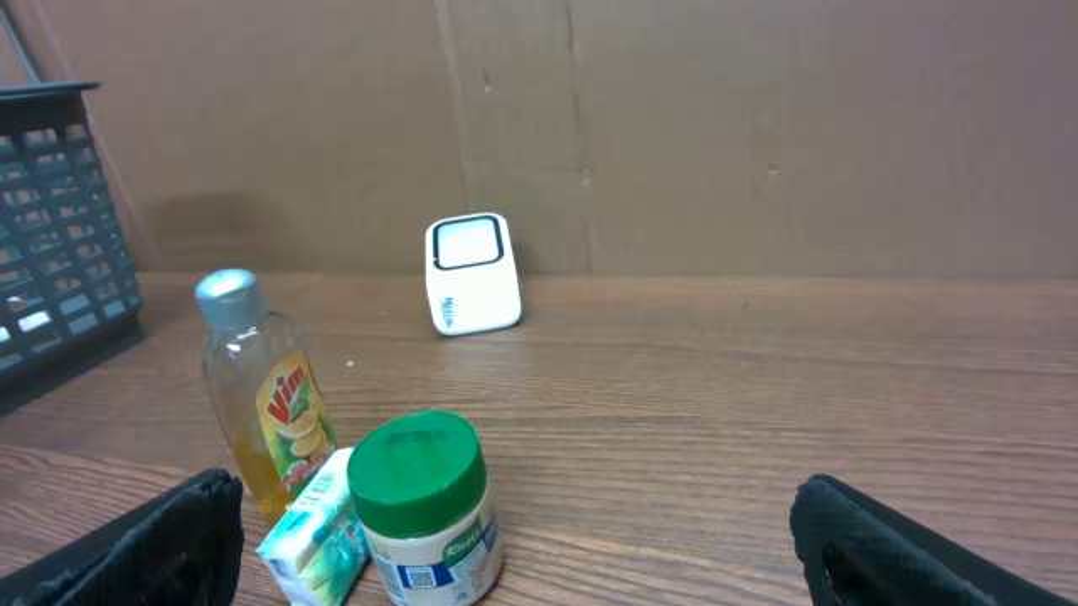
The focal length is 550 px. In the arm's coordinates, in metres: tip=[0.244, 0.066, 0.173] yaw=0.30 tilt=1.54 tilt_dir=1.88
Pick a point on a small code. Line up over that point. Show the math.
Small code: pixel (388, 569)
Where the gripper would land: below the picture
Offset right in the picture ≈ -0.092 m
Offset up in the picture ≈ 0.110 m
Picture right, in the arm's axes = (cos(yaw), sin(yaw)) = (cos(0.30), sin(0.30)) = (0.955, 0.296)
Picture up, in the arm's axes = (-sin(yaw), cos(yaw)) = (-0.296, 0.955)
Move = offset right * picture right + offset up * picture up = -0.092 * (0.955, 0.296) + 0.110 * (-0.296, 0.955) = (-0.120, 0.078) m
Goal = tip + move = (0.244, 0.066) + (-0.120, 0.078) = (0.124, 0.144) m
Length of the move = sqrt((-0.120)^2 + 0.078^2) = 0.143 m
Lined up before the move (within 0.02 m)? 0.143 >= 0.02, so no
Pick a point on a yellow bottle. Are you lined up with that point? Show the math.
Yellow bottle: pixel (256, 369)
Where the gripper would land: below the picture
Offset right in the picture ≈ -0.167 m
Offset up in the picture ≈ 0.184 m
Picture right, in the arm's axes = (cos(yaw), sin(yaw)) = (cos(0.30), sin(0.30)) = (0.955, 0.296)
Picture up, in the arm's axes = (-sin(yaw), cos(yaw)) = (-0.296, 0.955)
Move = offset right * picture right + offset up * picture up = -0.167 * (0.955, 0.296) + 0.184 * (-0.296, 0.955) = (-0.214, 0.126) m
Goal = tip + move = (0.244, 0.066) + (-0.214, 0.126) = (0.030, 0.192) m
Length of the move = sqrt((-0.214)^2 + 0.126^2) = 0.248 m
Lined up (within 0.02 m)? 0.248 >= 0.02, so no
